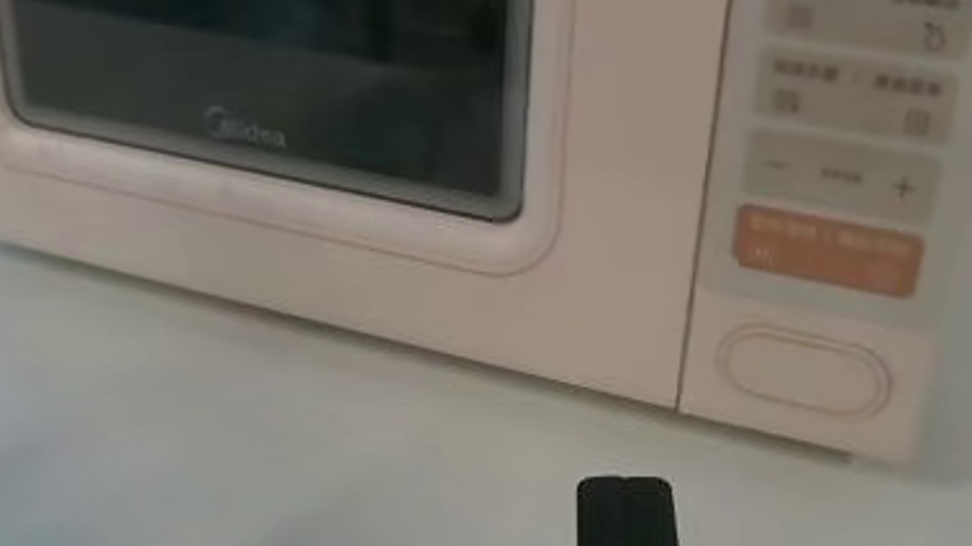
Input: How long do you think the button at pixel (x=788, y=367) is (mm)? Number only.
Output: 57
